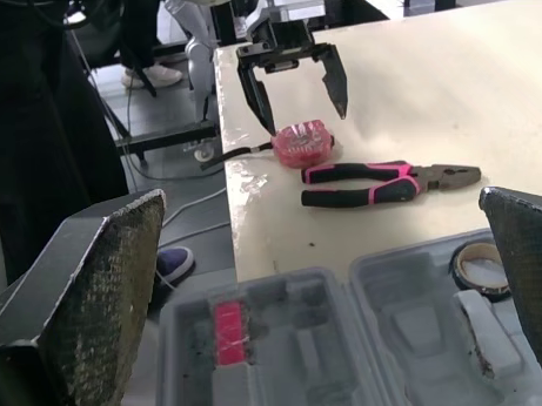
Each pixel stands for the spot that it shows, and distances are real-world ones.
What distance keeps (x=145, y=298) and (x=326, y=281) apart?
23.4 centimetres

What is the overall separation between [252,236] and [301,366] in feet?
0.429

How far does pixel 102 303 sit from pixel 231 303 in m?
0.241

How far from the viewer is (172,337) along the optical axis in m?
0.295

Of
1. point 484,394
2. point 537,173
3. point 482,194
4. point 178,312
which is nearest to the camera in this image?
point 482,194

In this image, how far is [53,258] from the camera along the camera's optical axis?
66 millimetres

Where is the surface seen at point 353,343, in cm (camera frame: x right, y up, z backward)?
(4.9, -8.4, -28.1)

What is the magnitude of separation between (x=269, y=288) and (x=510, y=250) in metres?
0.227

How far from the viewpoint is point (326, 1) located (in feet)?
1.350

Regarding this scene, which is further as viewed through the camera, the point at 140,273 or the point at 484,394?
the point at 484,394

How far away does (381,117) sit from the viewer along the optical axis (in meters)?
0.495

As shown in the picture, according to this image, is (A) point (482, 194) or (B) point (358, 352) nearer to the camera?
(A) point (482, 194)

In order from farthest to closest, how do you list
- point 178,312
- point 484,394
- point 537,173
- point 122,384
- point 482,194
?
point 537,173, point 178,312, point 484,394, point 482,194, point 122,384

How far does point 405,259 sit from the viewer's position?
31.7 cm

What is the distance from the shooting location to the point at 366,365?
10.54 inches

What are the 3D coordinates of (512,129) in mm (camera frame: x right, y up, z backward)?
(242, 74, -451)

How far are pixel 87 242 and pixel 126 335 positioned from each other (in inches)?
0.73

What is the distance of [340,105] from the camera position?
444 mm

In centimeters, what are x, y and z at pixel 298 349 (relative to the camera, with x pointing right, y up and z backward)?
(1.6, -8.8, -28.3)

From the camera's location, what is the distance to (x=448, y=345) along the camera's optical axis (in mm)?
271

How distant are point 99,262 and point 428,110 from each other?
0.482m

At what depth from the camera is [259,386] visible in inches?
10.23

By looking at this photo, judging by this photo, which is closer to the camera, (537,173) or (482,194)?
(482,194)
